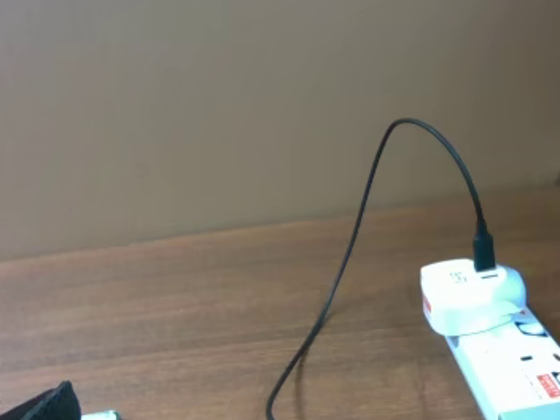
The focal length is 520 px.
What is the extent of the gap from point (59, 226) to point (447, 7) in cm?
52.3

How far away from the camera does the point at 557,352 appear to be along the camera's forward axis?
32.2cm

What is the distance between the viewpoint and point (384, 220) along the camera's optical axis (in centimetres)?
59.9

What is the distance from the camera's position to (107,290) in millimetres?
559

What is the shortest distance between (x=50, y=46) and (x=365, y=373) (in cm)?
47.1

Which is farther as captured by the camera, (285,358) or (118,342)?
(118,342)

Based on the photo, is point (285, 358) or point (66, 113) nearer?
point (285, 358)

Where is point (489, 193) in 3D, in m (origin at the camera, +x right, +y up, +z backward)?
(0.257, 0.021, -0.612)

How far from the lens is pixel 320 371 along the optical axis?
14.98 inches

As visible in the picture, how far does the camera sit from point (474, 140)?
1.951 ft

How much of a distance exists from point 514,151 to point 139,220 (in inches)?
18.27

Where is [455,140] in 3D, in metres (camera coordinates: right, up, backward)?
(0.208, 0.082, -0.596)

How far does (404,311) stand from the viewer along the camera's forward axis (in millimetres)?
427

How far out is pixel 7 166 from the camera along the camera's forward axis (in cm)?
63.4

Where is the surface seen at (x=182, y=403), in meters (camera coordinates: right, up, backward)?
(-0.070, -0.141, -0.378)

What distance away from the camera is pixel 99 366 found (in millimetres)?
439

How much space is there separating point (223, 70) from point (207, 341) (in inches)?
11.66

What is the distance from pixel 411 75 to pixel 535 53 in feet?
0.459

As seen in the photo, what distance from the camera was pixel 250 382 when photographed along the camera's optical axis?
38.5cm

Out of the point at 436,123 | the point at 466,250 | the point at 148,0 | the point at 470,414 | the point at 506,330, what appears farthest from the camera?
the point at 436,123

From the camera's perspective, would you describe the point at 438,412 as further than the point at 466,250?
No

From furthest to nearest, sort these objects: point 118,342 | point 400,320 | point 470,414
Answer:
point 118,342
point 400,320
point 470,414

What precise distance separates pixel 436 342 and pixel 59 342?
336mm
